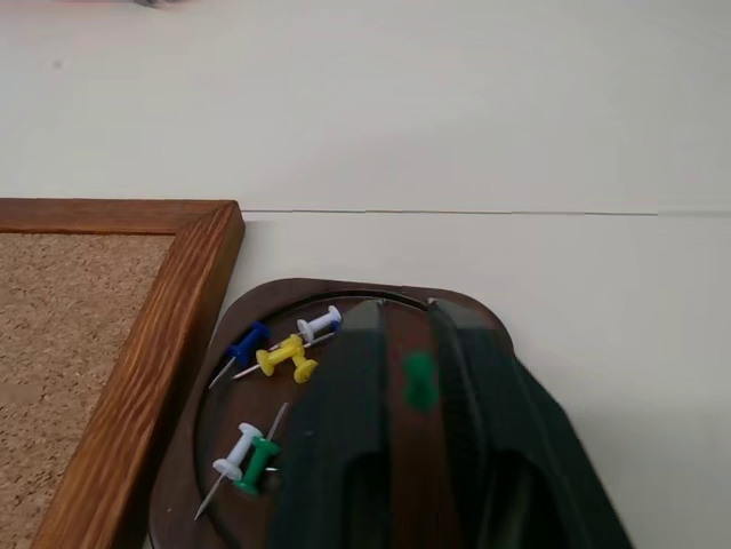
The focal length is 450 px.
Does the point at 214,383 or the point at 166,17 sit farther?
the point at 166,17

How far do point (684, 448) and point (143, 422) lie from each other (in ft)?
0.489

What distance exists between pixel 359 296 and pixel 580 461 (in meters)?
0.099

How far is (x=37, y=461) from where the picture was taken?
0.382ft

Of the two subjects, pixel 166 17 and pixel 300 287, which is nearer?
pixel 300 287

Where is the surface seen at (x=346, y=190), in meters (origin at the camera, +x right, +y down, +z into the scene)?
(-0.006, -0.039, 0.206)

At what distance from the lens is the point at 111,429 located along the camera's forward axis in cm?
11.9

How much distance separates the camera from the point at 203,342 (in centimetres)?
14.4

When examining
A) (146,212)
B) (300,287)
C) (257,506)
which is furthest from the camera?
(146,212)

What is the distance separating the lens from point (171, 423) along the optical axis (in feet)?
0.405

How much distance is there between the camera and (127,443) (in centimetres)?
11.6

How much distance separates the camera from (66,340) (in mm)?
141

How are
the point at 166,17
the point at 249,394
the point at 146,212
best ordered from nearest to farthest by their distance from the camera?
the point at 249,394, the point at 146,212, the point at 166,17

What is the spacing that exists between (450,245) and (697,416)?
97 mm

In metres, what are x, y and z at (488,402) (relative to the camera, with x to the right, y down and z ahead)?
(0.018, 0.018, 0.064)

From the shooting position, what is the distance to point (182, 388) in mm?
130

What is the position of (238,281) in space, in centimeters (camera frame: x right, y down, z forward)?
(-4.6, 0.2, 16.9)

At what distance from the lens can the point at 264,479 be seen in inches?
4.48

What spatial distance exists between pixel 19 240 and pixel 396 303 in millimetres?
147

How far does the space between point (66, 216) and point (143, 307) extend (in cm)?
6.5

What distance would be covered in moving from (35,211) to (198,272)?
0.083 meters

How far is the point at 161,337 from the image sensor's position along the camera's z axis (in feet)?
0.451

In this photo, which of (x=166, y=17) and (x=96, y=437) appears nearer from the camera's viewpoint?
(x=96, y=437)
